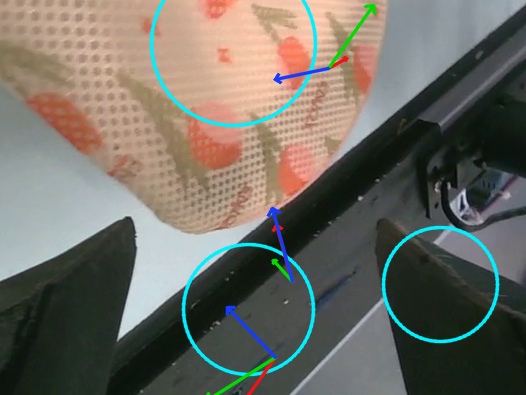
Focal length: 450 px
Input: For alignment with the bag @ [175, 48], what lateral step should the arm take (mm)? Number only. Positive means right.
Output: -24
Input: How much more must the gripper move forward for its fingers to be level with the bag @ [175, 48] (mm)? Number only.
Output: 39
